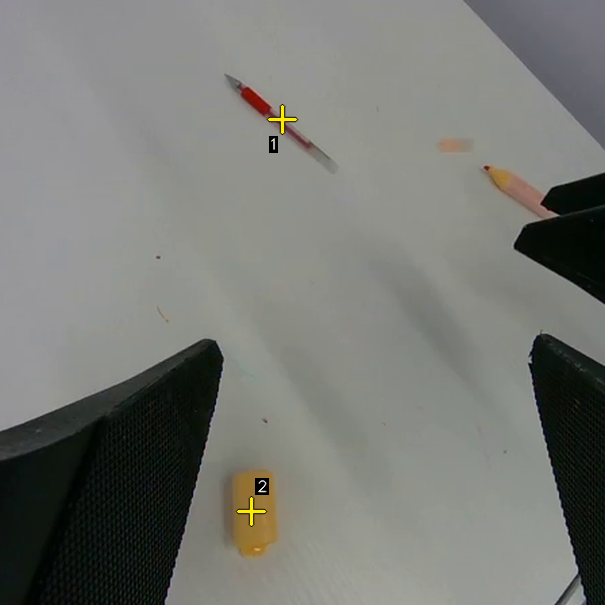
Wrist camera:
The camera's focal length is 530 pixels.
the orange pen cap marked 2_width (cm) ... 2.4
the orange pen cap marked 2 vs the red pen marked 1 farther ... red pen
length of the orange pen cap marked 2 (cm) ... 4.5
